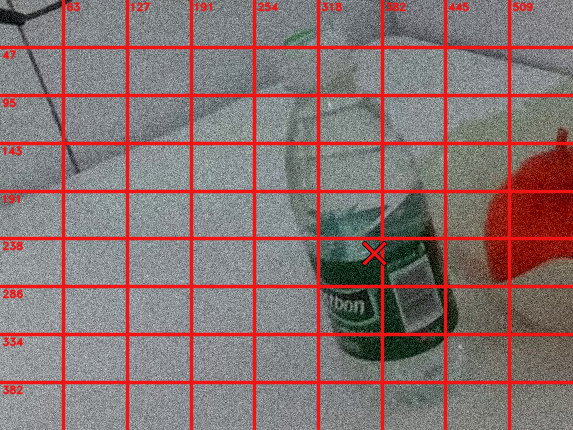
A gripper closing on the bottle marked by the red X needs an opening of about two inches.
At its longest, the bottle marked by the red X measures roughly seven inches.
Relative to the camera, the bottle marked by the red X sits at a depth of eighteen inches.
